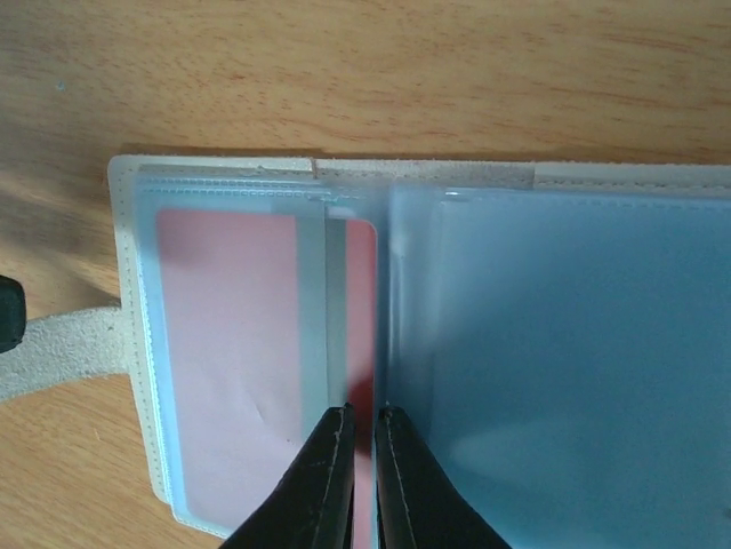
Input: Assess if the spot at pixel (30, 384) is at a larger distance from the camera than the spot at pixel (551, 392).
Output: yes
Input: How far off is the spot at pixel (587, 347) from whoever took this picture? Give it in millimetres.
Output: The spot at pixel (587, 347) has a depth from the camera of 74 millimeters.
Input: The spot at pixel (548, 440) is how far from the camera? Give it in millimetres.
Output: From where the picture was taken, the spot at pixel (548, 440) is about 80 millimeters away.
